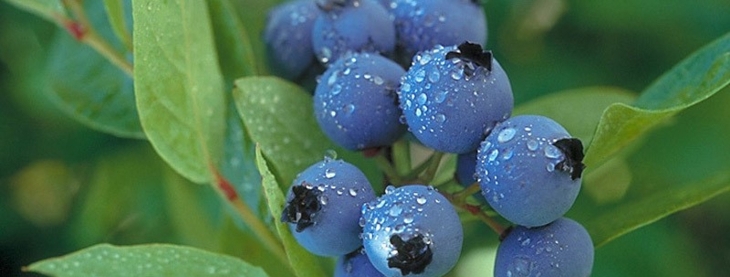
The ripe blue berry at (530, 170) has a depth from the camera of 17 cm.
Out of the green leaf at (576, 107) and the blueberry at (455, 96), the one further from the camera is the green leaf.
